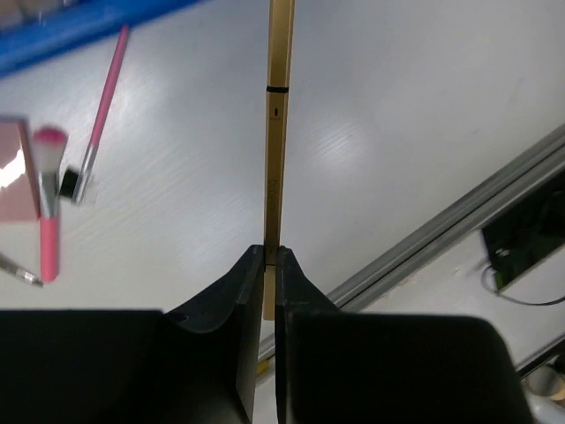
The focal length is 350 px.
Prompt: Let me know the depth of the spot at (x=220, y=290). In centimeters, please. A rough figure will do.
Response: 10

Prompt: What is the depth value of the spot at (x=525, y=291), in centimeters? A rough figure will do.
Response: 46

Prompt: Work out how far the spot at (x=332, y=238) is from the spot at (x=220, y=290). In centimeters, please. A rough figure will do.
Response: 26

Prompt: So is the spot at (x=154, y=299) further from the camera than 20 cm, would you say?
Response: yes

